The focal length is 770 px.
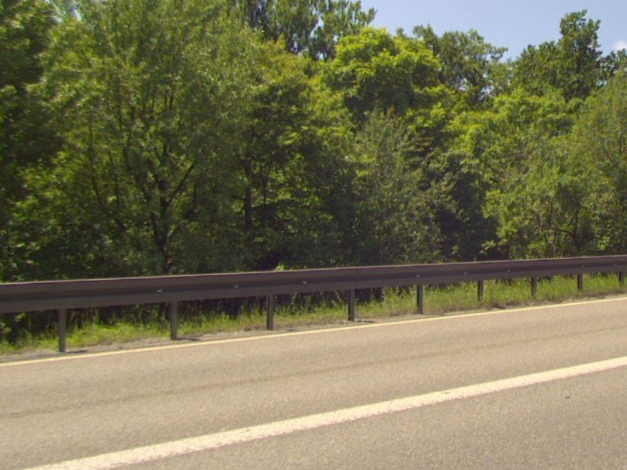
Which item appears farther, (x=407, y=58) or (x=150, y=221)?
(x=407, y=58)

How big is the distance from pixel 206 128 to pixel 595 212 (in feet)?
54.5

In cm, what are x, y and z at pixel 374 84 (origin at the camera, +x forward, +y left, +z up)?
(2675, -216, 507)

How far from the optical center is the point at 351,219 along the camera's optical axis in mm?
21717

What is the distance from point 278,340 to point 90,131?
7580mm

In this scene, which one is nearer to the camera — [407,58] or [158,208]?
[158,208]

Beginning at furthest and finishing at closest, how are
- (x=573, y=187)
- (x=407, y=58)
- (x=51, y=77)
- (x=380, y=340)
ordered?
(x=407, y=58) → (x=573, y=187) → (x=51, y=77) → (x=380, y=340)

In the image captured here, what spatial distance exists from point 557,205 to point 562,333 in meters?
19.3

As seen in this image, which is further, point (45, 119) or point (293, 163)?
point (293, 163)

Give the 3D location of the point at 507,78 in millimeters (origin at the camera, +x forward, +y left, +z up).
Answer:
(46755, -12121, 9394)

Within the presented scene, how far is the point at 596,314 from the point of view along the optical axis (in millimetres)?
11138

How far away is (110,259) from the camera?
15.5m

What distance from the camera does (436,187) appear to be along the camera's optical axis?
2430cm

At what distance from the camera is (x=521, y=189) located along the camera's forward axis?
26.8 meters

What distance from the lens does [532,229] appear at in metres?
23.9

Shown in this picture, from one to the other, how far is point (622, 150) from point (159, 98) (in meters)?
15.1

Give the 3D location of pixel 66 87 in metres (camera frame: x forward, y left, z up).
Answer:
(15.46, 4.56, 2.69)

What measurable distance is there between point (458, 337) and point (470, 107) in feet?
123

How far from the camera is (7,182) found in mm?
14609

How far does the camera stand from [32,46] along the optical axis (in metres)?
16.4

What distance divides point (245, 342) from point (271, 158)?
514 inches

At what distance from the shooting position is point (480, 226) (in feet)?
82.7

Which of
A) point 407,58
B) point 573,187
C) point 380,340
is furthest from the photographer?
point 407,58
